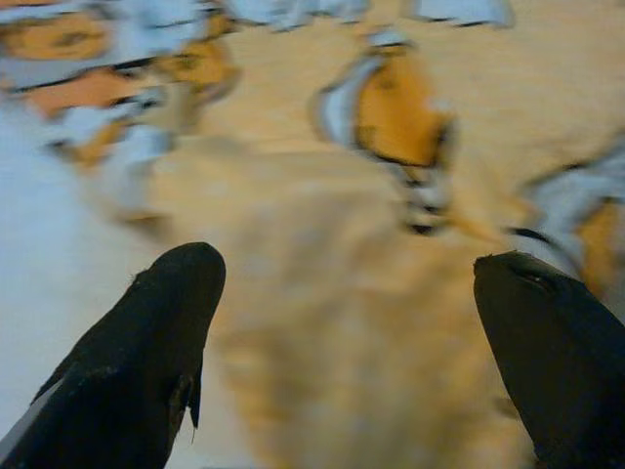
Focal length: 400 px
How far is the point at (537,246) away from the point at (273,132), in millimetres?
about 218 mm
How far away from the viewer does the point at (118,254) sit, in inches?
about 10.6 in
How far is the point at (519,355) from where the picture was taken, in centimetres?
about 8.0 cm
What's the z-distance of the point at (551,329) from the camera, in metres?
about 0.070 m
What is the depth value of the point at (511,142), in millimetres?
about 333 mm
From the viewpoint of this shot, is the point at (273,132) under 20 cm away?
nope
